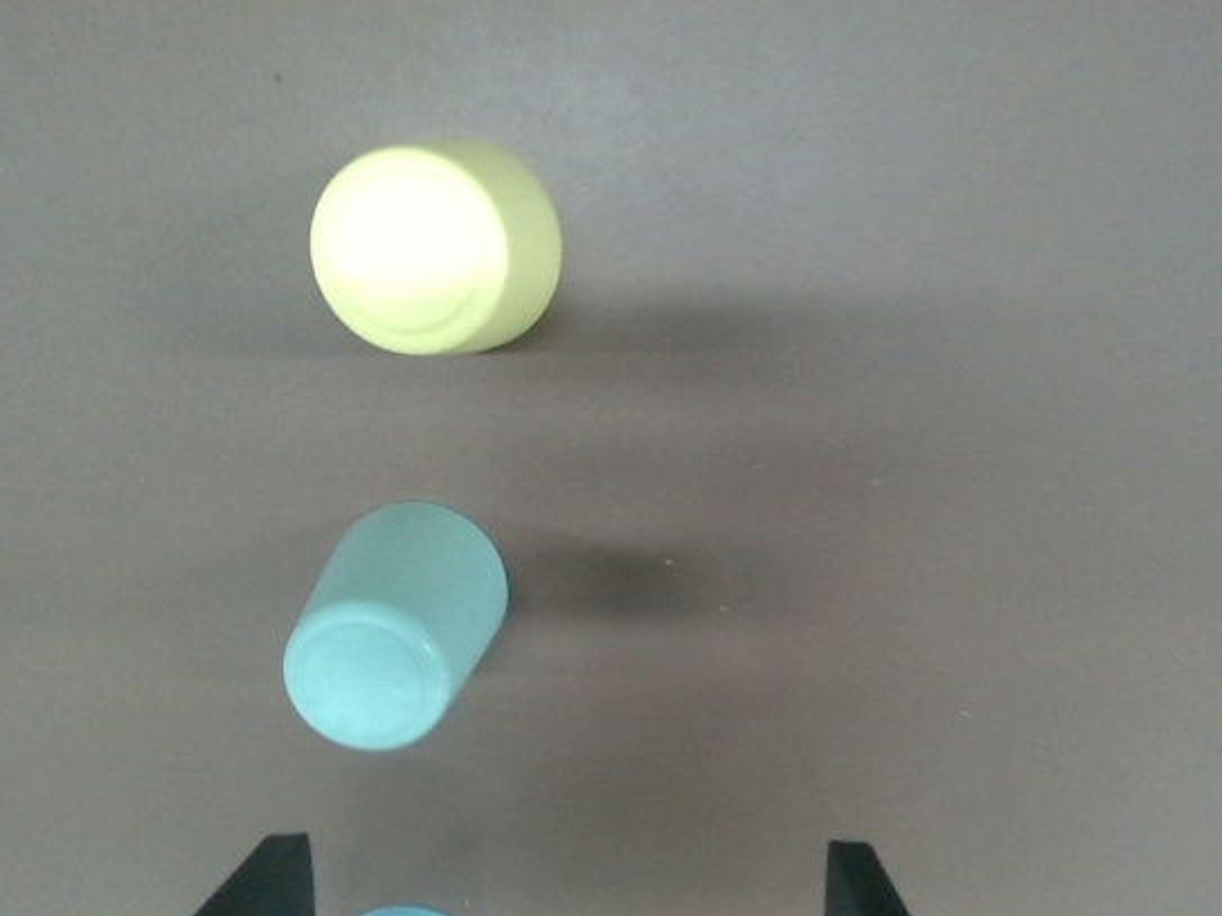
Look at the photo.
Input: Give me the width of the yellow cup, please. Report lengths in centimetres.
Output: 5.6
